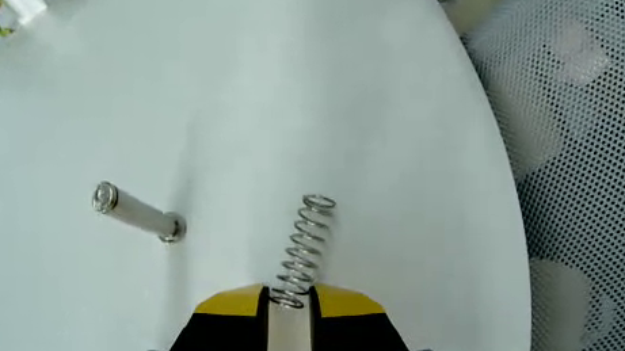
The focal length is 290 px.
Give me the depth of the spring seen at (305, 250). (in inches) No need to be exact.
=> Maybe 5 in.
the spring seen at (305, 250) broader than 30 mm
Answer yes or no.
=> No
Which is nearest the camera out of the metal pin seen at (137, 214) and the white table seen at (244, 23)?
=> The metal pin, I think.
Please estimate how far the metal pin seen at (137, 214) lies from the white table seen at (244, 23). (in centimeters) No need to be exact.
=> 16 cm or so.
